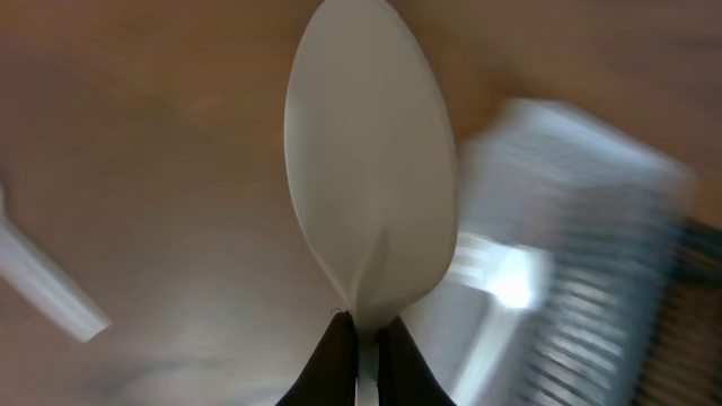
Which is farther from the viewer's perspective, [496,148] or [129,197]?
[496,148]

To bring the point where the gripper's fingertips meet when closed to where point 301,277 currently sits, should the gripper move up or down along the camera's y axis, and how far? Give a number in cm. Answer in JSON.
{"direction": "down", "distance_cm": 2.8}

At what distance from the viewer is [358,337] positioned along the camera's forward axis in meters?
0.087

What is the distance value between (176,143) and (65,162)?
78 millimetres

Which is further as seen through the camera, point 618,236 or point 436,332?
point 618,236

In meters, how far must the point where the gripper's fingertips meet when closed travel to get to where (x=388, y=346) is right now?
0.024

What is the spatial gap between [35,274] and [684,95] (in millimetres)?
633

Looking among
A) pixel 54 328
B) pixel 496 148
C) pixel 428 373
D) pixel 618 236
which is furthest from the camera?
pixel 618 236

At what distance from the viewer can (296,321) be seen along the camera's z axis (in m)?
0.301

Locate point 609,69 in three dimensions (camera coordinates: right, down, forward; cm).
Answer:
(25.9, -14.1, 38.2)

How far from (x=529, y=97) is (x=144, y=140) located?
13.63 inches

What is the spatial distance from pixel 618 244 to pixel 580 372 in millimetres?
134

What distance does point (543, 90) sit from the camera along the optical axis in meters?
0.362

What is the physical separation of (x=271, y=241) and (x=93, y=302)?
13.6 cm

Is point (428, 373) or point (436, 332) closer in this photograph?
point (428, 373)

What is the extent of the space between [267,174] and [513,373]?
286 mm

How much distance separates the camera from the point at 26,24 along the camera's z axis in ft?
0.882

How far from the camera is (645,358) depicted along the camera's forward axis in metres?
0.371

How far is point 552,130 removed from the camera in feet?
1.193

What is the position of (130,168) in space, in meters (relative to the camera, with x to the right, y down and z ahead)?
(-0.179, -0.027, 0.279)

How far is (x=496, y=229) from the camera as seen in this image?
34.2 centimetres

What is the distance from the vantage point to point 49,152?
0.879ft

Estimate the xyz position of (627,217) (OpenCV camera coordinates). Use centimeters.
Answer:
(27.3, 1.4, 37.5)

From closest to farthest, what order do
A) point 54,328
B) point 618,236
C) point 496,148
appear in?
point 54,328
point 496,148
point 618,236

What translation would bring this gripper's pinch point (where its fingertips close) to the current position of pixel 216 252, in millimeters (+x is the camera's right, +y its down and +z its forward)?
(-116, 5, 195)

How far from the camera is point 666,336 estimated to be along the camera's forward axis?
0.377 metres

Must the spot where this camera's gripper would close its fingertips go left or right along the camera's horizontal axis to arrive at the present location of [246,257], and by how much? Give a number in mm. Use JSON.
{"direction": "left", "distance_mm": 94}
